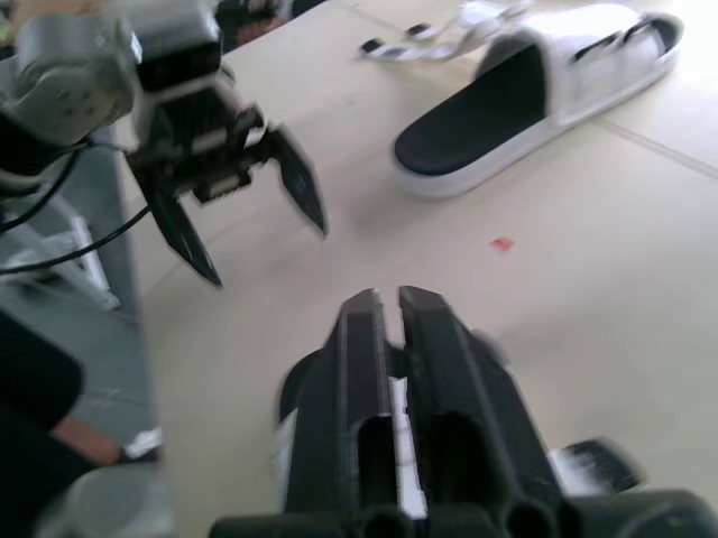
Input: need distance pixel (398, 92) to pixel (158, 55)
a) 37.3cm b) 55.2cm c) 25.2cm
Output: c) 25.2cm
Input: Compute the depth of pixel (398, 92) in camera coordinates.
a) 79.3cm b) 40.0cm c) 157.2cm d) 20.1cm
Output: b) 40.0cm
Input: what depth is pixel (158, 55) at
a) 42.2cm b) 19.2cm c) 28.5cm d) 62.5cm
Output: b) 19.2cm
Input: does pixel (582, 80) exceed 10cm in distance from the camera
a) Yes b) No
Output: a) Yes
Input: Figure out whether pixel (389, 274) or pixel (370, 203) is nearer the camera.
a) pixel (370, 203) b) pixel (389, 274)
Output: b) pixel (389, 274)
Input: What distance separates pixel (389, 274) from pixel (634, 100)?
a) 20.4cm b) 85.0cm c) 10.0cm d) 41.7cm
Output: a) 20.4cm
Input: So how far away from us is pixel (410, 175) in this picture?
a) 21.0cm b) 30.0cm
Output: b) 30.0cm
